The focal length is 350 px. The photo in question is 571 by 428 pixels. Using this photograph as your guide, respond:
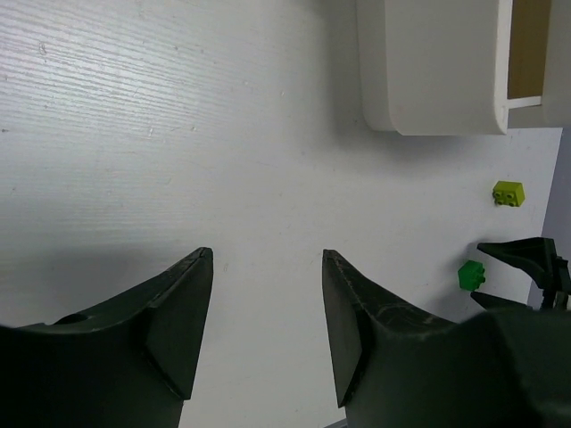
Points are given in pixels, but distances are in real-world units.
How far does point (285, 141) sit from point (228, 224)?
0.086 m

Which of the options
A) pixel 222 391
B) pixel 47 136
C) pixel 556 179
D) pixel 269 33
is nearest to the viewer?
pixel 47 136

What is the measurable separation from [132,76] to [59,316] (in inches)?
6.52

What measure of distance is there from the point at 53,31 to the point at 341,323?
22.7 centimetres

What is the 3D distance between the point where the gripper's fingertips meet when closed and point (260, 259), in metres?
0.161

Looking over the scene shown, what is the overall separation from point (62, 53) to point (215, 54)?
0.322 ft

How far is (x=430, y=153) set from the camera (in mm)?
417

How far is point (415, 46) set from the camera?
8.94 inches

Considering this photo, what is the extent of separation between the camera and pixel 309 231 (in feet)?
1.095

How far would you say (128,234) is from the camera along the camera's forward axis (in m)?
0.244

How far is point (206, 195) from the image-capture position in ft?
0.888

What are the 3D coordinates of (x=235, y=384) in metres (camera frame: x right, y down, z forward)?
(-0.040, 0.153, 0.318)

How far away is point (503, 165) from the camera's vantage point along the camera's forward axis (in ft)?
1.706

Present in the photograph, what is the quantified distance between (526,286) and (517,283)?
0.137 ft

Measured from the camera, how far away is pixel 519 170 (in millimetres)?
550

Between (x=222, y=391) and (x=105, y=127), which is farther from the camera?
(x=222, y=391)

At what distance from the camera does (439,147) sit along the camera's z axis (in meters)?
0.425

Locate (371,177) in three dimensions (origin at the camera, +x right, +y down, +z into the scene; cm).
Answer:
(9.8, -4.2, 36.9)

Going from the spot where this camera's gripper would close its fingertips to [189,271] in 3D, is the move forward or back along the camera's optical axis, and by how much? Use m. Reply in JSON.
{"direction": "back", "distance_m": 0.037}

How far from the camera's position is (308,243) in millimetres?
336

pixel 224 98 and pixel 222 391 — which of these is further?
pixel 222 391

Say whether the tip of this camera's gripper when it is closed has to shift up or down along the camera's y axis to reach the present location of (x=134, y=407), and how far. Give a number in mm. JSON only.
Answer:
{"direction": "down", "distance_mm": 24}

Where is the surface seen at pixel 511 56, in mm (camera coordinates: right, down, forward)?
(158, -109, 235)

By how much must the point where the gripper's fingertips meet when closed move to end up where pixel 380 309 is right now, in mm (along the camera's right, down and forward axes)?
(29, 5, -67)

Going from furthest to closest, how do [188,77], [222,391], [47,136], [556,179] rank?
[556,179]
[222,391]
[188,77]
[47,136]

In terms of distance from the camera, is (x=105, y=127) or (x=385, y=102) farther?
(x=385, y=102)
